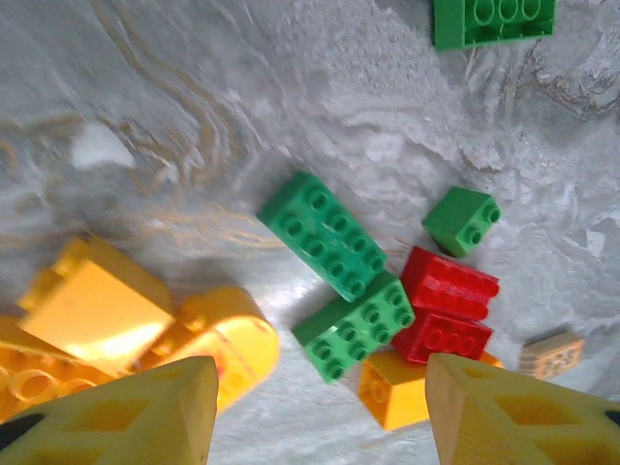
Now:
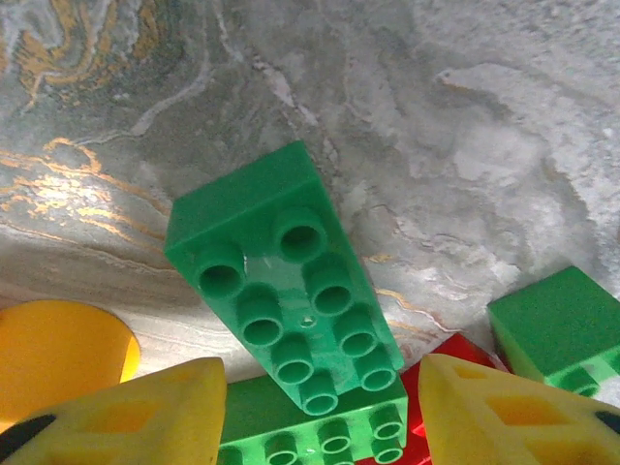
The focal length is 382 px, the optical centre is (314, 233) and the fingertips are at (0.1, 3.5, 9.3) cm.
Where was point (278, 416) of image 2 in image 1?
[339, 314]
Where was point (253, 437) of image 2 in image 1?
[330, 328]
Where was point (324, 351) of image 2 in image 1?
[348, 259]
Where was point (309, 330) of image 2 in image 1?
[338, 250]
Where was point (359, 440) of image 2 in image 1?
[386, 318]
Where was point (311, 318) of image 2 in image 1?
[336, 243]
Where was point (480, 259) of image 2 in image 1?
[404, 198]
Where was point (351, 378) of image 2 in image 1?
[366, 273]
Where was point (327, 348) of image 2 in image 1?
[349, 257]
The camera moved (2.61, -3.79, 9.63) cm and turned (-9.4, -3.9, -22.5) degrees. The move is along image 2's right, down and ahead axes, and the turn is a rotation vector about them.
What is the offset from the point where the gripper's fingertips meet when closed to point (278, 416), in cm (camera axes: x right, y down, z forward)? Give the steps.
Same point in image 1: (339, 314)
Lens distortion: small
Without the rotation = (339, 314) rotated by (9.4, 3.9, 22.5) degrees = (343, 260)
Shift in y = 260 − 416 = -156 px
Pixels from centre = 260 − 233 = 27 px
Depth = (focal length × move down − pixels from centre × move ahead) ÷ shift = (382 × (-3.79) − 27 × 9.63) ÷ (-156) = (-1447.78 − 260.01) ÷ (-156) = -1707.79 ÷ (-156) = 10.9 cm
Right of the camera = (x − centre x) × depth ÷ focal length = (278 − 314) × 10.9 ÷ 382 = -1.0 cm
Down from the camera = (y − centre y) × depth ÷ focal length = (416 − 233) × 10.9 ÷ 382 = 5.2 cm
From the fingertips = (right, down, depth) − fingertips = (-1.0, 5.2, 10.9) − (0.1, 3.5, 9.3) = (-1.1, 1.7, 1.6) cm
Would closing now pinch that exact spot? no
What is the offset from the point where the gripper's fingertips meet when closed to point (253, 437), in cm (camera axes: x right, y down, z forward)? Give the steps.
Same point in image 1: (330, 328)
Lens distortion: small
Without the rotation = (330, 328) rotated by (9.4, 3.9, 22.5) degrees = (330, 269)
Shift in y = 269 − 437 = -168 px
Pixels from centre = 269 − 233 = 36 px
Depth = (focal length × move down − pixels from centre × move ahead) ÷ shift = (382 × (-3.79) − 36 × 9.63) ÷ (-168) = (-1447.78 − 346.68) ÷ (-168) = -1794.46 ÷ (-168) = 10.7 cm
Right of the camera = (x − centre x) × depth ÷ focal length = (253 − 314) × 10.7 ÷ 382 = -1.7 cm
Down from the camera = (y − centre y) × depth ÷ focal length = (437 − 233) × 10.7 ÷ 382 = 5.7 cm
From the fingertips = (right, down, depth) − fingertips = (-1.7, 5.7, 10.7) − (0.1, 3.5, 9.3) = (-1.8, 2.2, 1.4) cm
Would closing now pinch that exact spot? no
